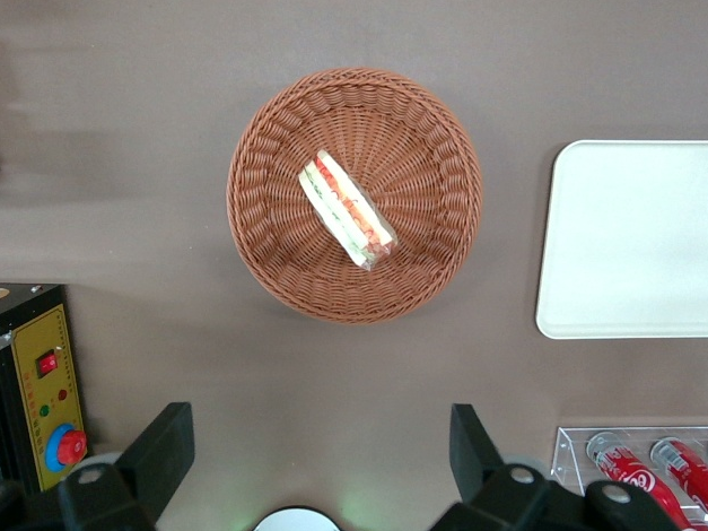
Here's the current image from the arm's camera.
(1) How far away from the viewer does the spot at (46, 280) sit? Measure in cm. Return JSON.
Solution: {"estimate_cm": 57.8}
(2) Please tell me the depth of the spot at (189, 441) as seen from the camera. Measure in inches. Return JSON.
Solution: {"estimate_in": 5.8}
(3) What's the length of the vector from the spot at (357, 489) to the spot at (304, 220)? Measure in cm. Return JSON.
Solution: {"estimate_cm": 42.6}
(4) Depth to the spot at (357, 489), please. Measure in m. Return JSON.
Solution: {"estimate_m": 0.672}
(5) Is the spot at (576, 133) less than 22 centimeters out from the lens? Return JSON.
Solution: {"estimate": false}
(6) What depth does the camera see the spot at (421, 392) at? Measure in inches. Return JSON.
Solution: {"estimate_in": 24.8}
